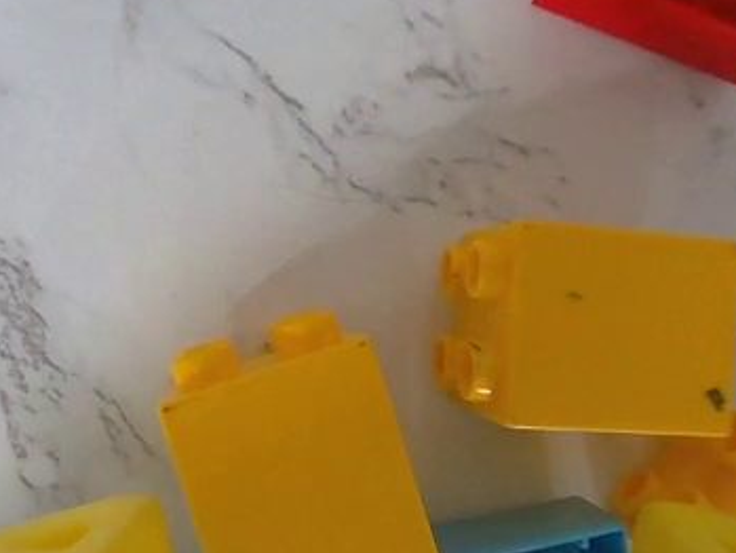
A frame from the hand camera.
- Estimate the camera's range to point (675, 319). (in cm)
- around 12.9 cm
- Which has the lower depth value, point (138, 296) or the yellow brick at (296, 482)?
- the yellow brick at (296, 482)
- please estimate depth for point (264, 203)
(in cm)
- around 14.9 cm
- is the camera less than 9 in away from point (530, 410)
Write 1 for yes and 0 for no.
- 1
